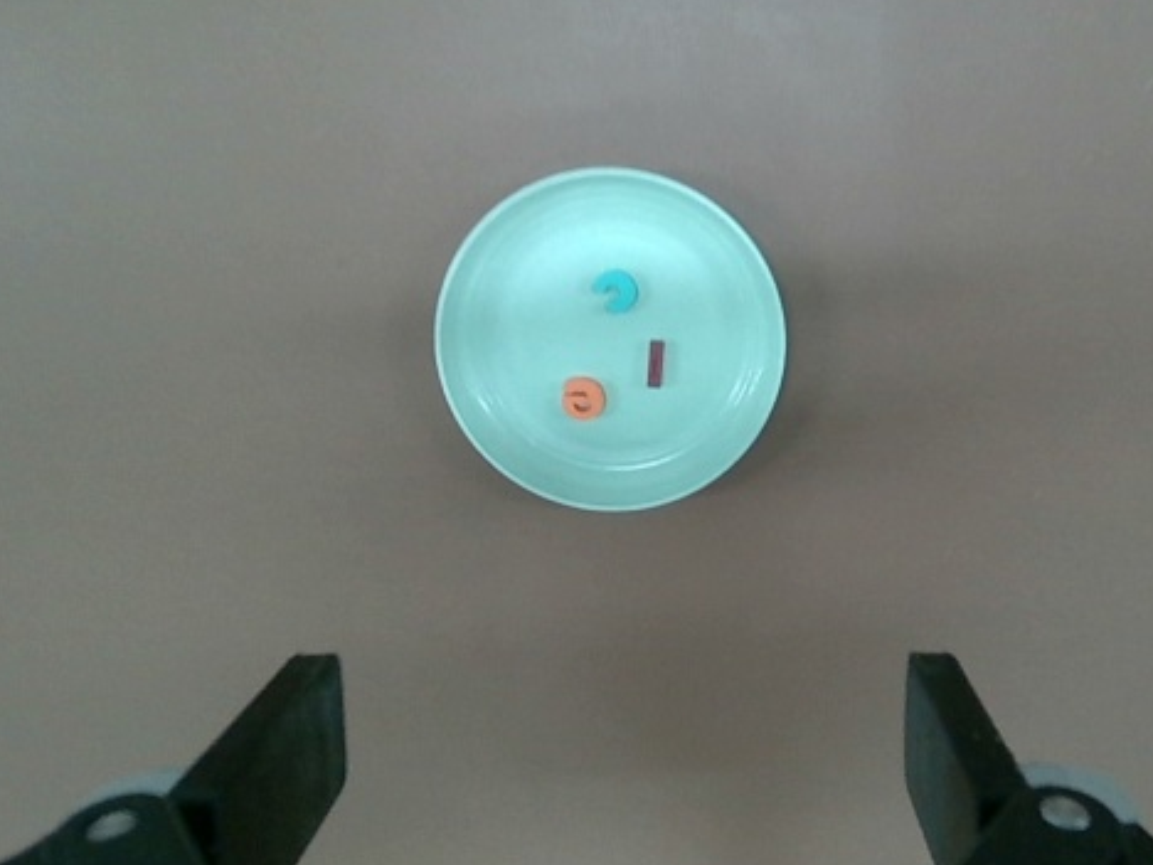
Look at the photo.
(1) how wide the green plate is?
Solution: about 7.7 inches
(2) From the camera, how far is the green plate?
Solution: about 21.7 inches
